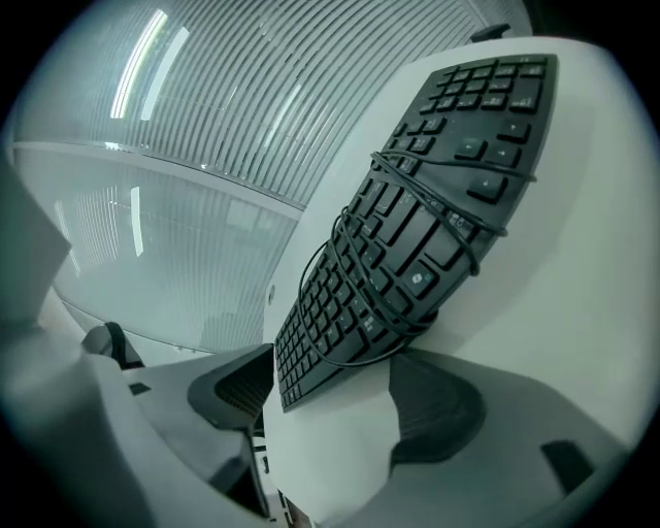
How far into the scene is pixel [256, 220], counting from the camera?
404 mm.
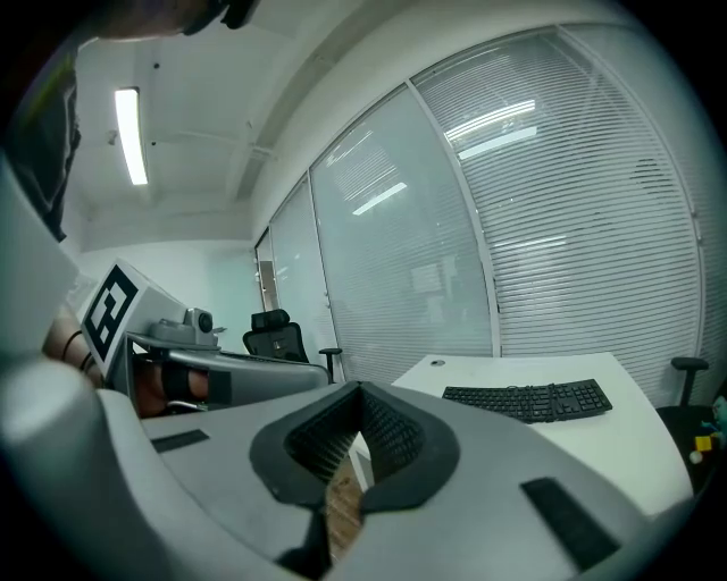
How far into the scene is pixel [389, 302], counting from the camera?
915 mm.
